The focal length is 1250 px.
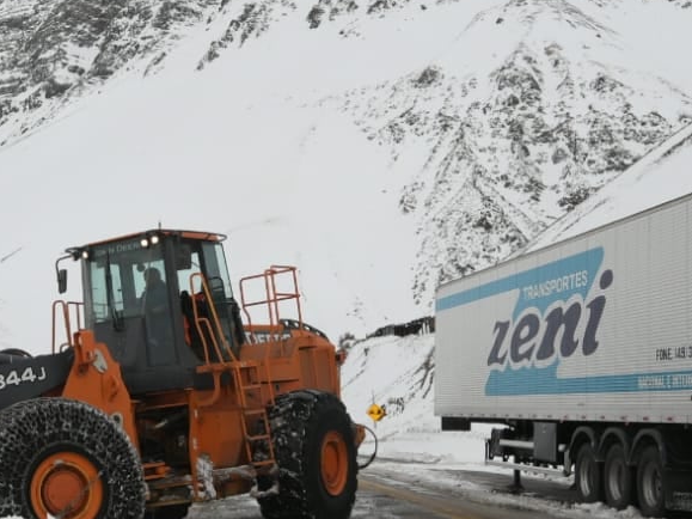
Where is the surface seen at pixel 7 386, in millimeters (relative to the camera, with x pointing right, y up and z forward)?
(-3013, -1136, 10921)

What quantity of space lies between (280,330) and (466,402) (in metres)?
9.63

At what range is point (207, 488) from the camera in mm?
12619

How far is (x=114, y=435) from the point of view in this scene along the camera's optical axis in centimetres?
1081

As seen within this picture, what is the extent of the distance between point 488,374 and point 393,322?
50.3 meters

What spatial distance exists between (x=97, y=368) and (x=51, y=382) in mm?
483

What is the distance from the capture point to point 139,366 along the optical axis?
42.1 feet

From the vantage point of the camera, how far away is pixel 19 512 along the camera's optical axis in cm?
1008

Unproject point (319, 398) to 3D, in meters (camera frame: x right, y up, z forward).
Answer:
(-0.30, -1.56, 13.96)

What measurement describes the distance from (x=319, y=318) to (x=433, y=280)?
26.0 feet

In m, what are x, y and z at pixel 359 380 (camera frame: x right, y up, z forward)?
(0.58, -5.87, 60.20)

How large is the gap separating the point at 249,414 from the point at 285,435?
1.48 ft

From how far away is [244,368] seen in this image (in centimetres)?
1338

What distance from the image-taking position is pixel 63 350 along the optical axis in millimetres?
11612

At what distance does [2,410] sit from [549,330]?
10.7 m

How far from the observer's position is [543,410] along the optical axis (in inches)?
769

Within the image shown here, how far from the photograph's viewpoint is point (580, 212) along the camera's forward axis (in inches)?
2446

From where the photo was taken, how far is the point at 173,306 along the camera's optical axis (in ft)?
42.5
